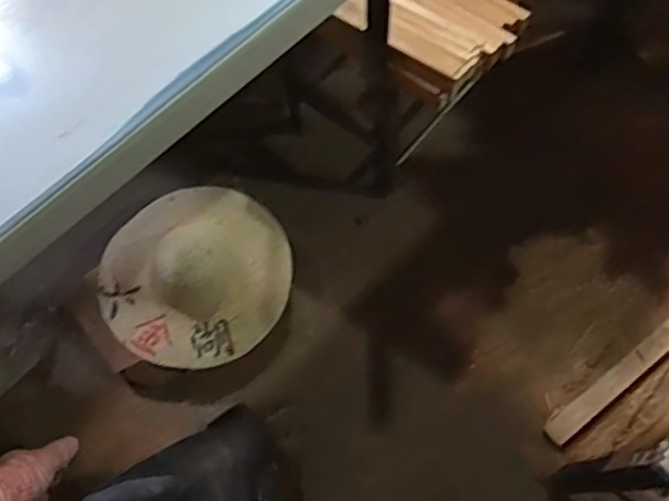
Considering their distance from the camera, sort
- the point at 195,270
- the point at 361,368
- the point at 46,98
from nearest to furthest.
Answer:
the point at 46,98
the point at 195,270
the point at 361,368

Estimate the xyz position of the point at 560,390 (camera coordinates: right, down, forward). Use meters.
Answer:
(0.491, 0.304, 1.451)

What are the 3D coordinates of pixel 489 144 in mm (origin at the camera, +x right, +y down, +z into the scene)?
(375, -258, 1620)

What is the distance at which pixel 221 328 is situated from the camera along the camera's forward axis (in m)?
1.45

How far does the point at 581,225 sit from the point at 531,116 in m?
0.29

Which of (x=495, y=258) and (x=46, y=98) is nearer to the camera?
(x=46, y=98)

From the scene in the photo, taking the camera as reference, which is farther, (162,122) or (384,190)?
(384,190)

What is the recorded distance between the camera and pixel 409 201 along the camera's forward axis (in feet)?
5.20

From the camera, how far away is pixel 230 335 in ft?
4.74

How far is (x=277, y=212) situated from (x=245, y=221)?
0.309ft

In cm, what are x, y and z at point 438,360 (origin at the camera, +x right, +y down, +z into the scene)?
(23.4, 24.8, 150.7)

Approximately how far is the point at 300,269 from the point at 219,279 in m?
0.19

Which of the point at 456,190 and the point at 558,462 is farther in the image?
the point at 456,190

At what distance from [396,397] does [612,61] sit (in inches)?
37.87

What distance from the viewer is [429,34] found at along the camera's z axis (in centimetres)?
115.5

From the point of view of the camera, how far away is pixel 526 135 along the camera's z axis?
1.64m

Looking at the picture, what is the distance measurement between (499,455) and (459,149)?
0.71 m

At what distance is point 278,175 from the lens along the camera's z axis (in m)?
1.70

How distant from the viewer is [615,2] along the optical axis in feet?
5.26

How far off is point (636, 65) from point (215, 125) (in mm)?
1036

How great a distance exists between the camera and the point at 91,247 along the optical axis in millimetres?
1665

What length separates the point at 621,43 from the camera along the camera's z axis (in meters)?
1.62

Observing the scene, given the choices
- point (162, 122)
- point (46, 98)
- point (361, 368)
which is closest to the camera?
point (162, 122)
